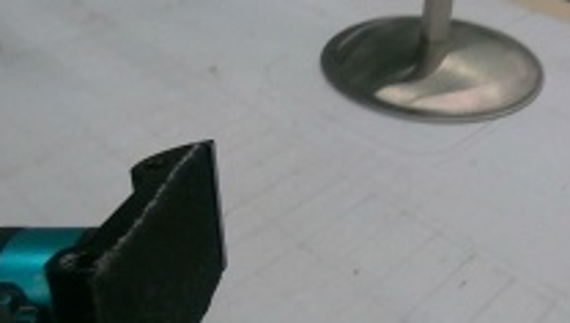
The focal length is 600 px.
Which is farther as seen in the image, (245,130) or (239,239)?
(245,130)

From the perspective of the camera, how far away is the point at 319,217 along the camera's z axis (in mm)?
272

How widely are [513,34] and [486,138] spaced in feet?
0.476

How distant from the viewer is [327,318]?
0.745ft

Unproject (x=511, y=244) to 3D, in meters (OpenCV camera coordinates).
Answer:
(0.099, 0.037, 0.250)

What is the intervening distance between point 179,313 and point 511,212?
0.711 feet

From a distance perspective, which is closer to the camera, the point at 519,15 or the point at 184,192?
the point at 184,192

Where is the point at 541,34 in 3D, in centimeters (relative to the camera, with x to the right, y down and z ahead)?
(19.1, -9.5, 42.0)

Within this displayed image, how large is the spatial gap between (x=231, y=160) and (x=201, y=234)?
0.712ft

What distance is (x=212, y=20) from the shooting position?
1.491 feet

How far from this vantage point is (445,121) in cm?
32.8

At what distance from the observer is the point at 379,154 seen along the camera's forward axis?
0.308 metres

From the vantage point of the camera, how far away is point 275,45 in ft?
1.369

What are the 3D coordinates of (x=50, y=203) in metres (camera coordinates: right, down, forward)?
(-0.106, 0.019, 0.292)

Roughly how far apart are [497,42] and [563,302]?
0.725 ft

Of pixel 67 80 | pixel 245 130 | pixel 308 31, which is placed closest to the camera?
pixel 245 130

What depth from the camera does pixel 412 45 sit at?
390 millimetres

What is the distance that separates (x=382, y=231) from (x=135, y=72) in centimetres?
20.7

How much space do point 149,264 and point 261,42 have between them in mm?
355

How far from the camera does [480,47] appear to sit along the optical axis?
383mm

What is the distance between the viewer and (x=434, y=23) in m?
0.363

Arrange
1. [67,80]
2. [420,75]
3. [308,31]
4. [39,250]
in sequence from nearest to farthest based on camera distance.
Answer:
[39,250]
[420,75]
[67,80]
[308,31]
